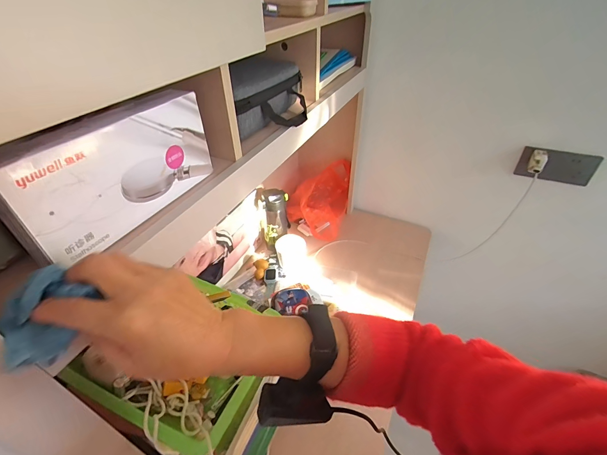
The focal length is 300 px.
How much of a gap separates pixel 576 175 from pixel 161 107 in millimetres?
1015

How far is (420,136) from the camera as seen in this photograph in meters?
1.067

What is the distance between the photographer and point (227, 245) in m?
0.849

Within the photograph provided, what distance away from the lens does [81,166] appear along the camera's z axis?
0.255 m

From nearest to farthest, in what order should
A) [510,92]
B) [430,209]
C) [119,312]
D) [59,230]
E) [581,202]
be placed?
1. [119,312]
2. [59,230]
3. [510,92]
4. [581,202]
5. [430,209]

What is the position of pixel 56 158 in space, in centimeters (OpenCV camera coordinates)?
(-19.2, -5.3, 23.7)

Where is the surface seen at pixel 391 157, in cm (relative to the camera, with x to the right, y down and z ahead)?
(35.8, -28.6, 123.6)

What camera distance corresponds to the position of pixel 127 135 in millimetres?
283

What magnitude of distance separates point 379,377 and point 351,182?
0.855 meters

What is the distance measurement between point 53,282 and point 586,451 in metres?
0.356

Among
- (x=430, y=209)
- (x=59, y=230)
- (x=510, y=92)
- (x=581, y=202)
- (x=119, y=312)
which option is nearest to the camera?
(x=119, y=312)

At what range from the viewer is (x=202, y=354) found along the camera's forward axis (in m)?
0.236

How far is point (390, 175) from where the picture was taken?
4.225 feet

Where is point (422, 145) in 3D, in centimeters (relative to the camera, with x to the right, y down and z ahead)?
(42.7, -29.3, 108.2)

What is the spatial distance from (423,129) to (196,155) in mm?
897

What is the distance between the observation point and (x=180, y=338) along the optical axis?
228 mm

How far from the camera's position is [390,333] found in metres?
0.323

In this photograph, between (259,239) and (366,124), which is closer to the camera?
(259,239)

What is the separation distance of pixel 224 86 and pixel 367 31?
607 millimetres

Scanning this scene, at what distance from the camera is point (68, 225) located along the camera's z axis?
258 mm

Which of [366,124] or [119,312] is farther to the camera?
[366,124]

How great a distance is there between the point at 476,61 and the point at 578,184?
1.545 ft
